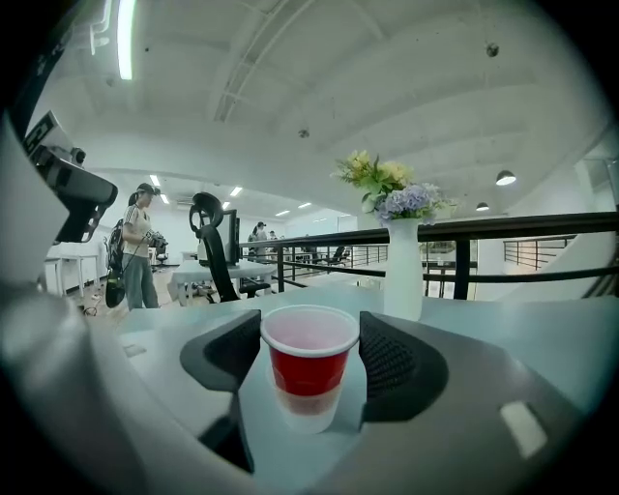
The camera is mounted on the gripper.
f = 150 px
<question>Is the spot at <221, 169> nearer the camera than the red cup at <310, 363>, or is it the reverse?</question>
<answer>red cup at <310, 363></answer>
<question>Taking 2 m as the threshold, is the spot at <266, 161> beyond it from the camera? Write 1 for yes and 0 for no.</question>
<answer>1</answer>
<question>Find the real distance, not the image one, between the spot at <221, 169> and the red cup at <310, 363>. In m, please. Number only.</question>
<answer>3.30</answer>
